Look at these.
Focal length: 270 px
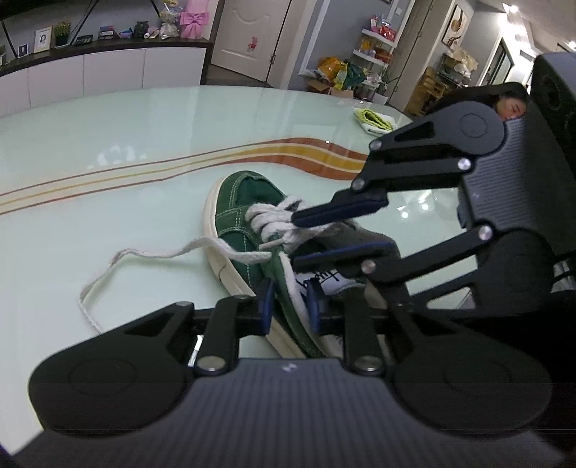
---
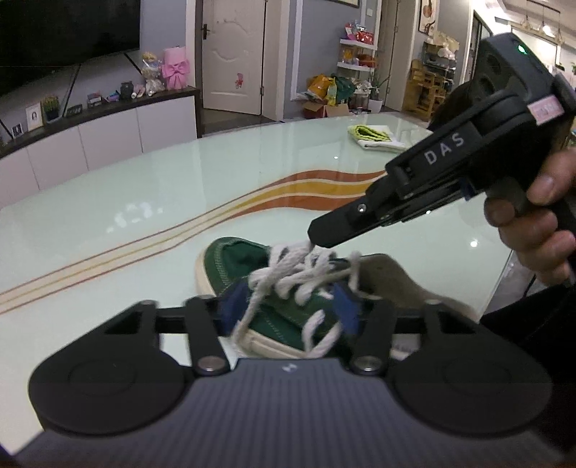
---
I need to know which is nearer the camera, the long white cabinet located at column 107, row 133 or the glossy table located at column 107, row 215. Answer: the glossy table
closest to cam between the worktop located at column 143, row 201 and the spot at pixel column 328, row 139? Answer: the worktop located at column 143, row 201
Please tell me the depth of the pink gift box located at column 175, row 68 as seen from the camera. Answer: 1.43 meters
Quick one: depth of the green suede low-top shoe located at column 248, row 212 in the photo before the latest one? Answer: 0.21 meters
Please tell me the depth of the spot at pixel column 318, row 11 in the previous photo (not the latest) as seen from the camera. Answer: 1.75 meters
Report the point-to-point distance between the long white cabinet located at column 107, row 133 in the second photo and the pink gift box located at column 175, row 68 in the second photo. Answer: 0.61 meters
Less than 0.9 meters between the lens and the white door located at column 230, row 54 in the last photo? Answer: nope
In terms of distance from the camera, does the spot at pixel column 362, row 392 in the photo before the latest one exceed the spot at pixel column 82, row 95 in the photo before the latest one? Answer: nope
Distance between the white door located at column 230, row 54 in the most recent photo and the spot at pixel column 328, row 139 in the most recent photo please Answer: 2.28 meters
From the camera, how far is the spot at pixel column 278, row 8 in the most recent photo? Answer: 1.82 meters
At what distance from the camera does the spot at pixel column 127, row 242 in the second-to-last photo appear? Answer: 0.22 meters
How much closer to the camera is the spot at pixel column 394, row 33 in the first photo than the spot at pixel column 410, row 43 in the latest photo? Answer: 0.55 meters
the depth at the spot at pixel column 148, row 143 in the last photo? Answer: 1.44 meters
